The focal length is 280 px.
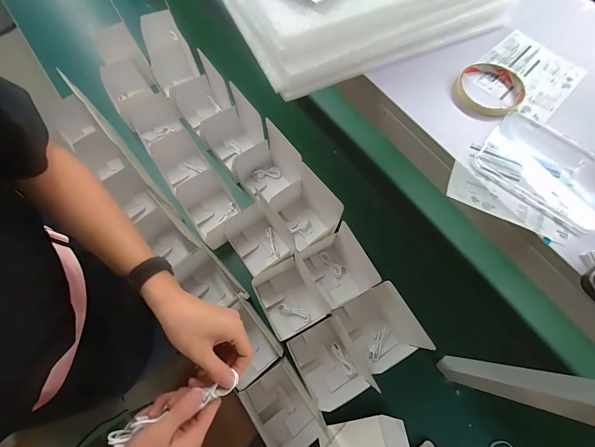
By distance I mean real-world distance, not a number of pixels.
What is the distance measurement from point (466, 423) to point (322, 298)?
1.349ft

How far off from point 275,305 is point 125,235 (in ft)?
1.37

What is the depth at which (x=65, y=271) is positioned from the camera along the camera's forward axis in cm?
43.1

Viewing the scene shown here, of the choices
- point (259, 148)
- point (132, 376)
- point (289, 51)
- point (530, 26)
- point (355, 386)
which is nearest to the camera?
point (289, 51)

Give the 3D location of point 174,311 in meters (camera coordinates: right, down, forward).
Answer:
(-0.153, 0.110, 0.351)

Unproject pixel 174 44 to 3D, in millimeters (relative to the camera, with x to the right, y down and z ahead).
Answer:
(-424, -617, 973)

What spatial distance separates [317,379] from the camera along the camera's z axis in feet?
2.13

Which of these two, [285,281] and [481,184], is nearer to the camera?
[481,184]

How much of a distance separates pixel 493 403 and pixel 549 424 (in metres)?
0.10

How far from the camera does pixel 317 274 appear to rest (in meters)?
0.72

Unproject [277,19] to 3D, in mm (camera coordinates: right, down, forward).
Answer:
(-22, -228, 315)

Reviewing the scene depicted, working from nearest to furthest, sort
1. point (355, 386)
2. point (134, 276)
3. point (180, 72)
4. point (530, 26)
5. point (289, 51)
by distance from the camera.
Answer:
point (289, 51)
point (134, 276)
point (530, 26)
point (355, 386)
point (180, 72)

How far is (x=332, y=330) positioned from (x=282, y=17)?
60.8cm

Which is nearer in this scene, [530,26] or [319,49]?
[319,49]

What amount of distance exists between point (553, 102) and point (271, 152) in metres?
0.58

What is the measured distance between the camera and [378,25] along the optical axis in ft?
1.07

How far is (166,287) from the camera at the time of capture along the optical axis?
0.36 meters

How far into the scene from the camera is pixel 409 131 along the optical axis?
36.6 cm

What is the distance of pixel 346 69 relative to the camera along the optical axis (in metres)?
0.35

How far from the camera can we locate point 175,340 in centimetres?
34.8

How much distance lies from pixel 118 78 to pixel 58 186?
74.1cm

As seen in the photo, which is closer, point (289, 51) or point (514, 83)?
point (289, 51)

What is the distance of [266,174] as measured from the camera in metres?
0.82
